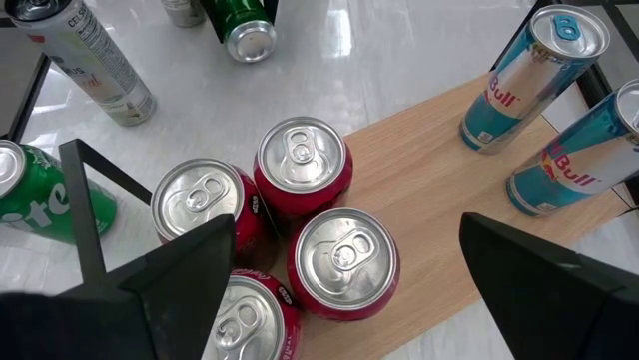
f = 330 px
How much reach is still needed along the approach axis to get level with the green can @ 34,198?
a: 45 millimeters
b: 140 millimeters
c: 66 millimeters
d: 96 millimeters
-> b
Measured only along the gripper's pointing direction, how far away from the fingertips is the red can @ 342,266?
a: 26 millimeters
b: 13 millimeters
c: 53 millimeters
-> c
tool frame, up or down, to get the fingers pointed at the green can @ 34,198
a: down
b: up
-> a
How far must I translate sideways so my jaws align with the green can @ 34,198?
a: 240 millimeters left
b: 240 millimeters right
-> a
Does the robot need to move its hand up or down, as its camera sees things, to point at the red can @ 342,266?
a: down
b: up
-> a
